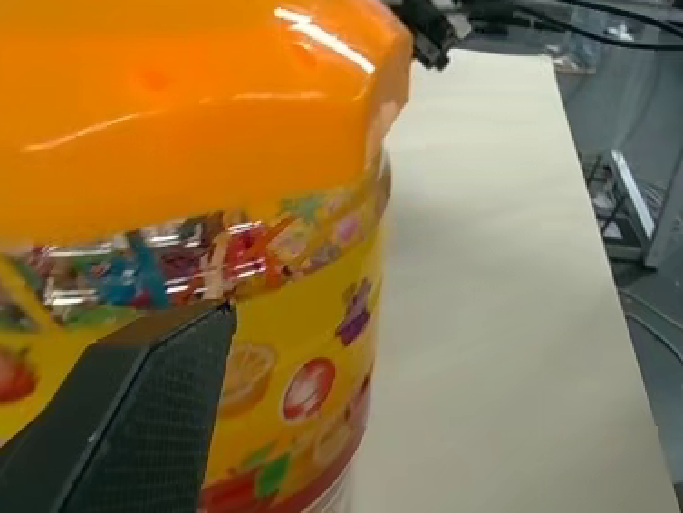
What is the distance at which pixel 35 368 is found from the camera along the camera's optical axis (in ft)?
0.394

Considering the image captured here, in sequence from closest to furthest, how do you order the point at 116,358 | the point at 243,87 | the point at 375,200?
1. the point at 116,358
2. the point at 243,87
3. the point at 375,200

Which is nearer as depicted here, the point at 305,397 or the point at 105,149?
the point at 105,149

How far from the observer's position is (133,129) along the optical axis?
0.101 meters

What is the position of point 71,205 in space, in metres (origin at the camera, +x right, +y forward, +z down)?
(-0.037, 0.103, -0.007)

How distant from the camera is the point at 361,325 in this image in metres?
0.163

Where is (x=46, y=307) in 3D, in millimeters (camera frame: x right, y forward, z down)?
(-45, 114, 8)

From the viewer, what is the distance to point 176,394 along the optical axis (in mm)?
81

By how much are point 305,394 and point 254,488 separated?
0.082ft

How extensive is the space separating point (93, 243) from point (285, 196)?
0.031 m

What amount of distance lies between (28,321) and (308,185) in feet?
0.161

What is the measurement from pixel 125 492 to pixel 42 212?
0.161ft

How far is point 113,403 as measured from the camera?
69 millimetres

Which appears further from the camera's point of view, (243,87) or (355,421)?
(355,421)

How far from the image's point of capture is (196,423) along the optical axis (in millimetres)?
87

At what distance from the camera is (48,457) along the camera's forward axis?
64mm

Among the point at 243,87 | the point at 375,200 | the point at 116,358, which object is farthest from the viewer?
the point at 375,200

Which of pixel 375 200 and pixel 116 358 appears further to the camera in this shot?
pixel 375 200

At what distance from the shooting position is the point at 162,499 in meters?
0.075

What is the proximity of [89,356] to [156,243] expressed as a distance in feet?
0.120

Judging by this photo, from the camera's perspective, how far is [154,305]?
0.120 meters

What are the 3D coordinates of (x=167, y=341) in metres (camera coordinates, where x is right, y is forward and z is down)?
(-0.019, 0.082, 0.010)
